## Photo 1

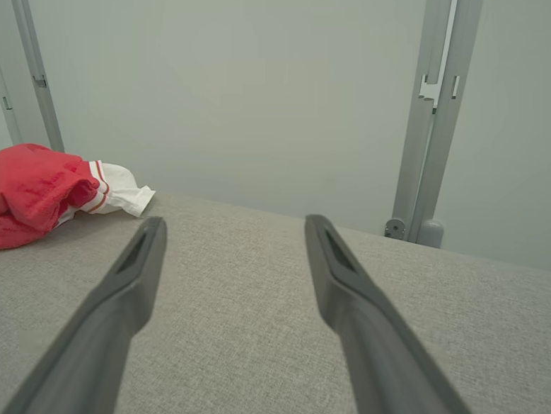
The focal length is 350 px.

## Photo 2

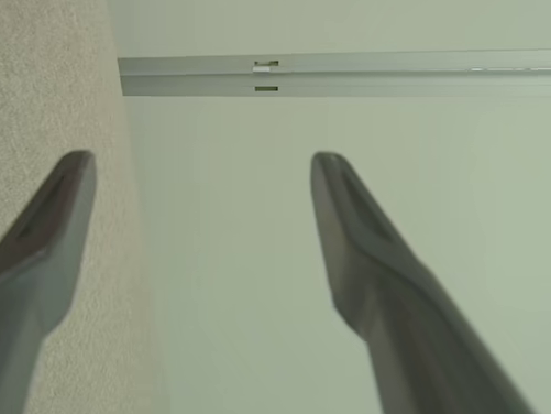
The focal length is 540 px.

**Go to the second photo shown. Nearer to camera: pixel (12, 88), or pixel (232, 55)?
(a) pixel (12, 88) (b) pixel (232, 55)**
(a)

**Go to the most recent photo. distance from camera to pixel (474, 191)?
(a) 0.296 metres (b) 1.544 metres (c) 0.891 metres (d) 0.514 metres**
(c)

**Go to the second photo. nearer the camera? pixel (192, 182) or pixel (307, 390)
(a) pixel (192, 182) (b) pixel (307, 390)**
(a)

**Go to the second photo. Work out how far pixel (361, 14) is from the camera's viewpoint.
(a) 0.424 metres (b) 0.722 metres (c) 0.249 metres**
(b)

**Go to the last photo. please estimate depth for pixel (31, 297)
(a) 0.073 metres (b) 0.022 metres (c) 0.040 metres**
(a)

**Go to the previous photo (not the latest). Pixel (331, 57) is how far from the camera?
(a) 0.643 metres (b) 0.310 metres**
(a)

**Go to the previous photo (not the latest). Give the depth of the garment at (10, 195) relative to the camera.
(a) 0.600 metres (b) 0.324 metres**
(b)

